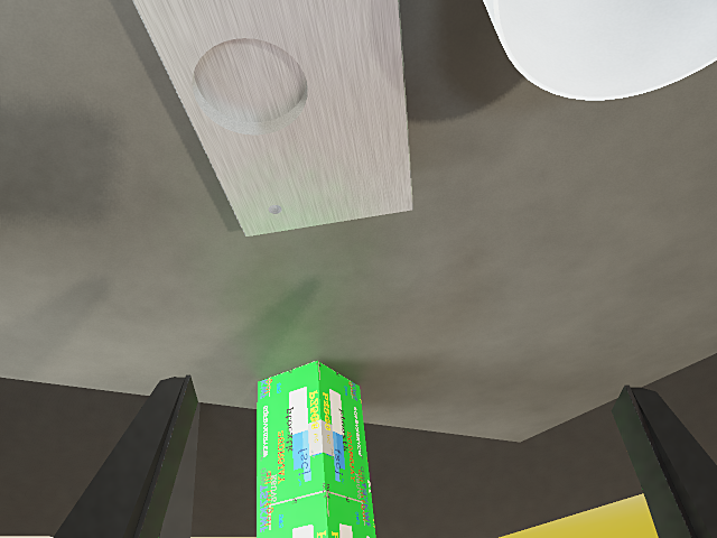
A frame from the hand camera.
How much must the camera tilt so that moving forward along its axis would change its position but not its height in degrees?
35°.
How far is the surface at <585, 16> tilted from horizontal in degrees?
87°.
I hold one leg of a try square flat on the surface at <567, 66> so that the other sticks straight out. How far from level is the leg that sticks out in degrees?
1°.
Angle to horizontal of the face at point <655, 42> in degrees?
89°.
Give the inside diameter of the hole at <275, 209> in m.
0.006m.
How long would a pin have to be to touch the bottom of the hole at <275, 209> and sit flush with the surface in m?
0.004m.
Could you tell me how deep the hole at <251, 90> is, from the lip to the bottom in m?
0.007m.
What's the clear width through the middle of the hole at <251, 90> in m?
0.037m.
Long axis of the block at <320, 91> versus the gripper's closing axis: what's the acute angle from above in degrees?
82°.
